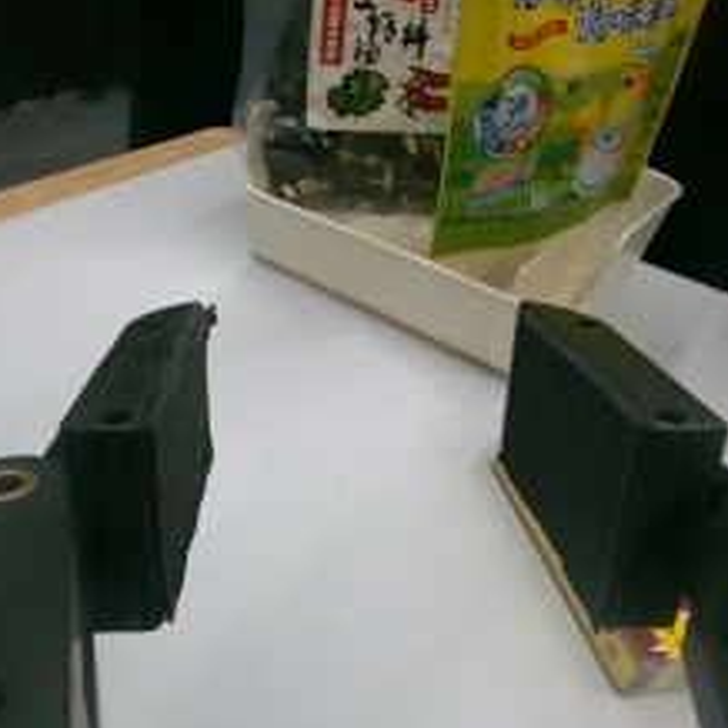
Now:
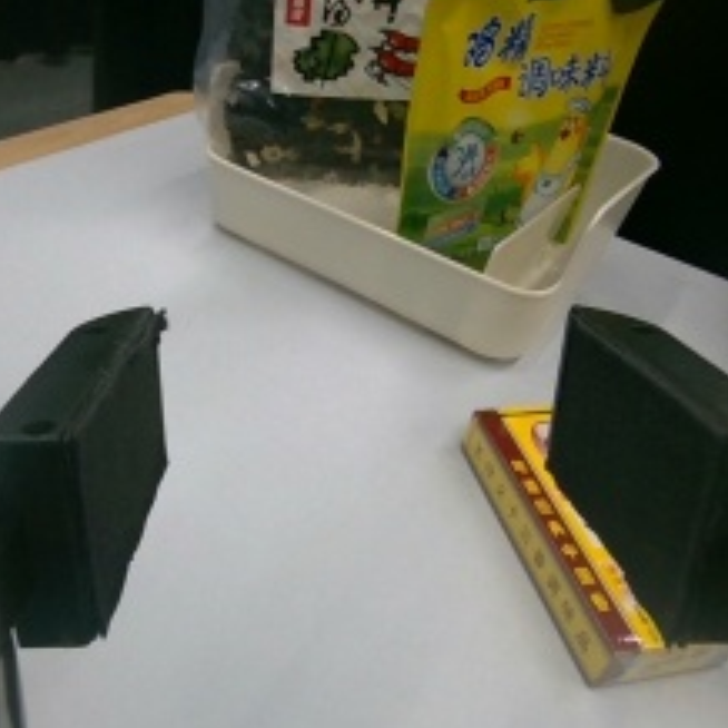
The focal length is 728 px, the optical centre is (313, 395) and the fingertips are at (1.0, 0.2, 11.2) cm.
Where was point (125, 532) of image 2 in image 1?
[184, 522]
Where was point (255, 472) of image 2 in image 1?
[295, 487]
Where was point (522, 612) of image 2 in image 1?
[550, 621]
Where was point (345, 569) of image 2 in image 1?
[381, 579]
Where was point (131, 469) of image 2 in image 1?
[189, 460]
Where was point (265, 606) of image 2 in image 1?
[306, 612]
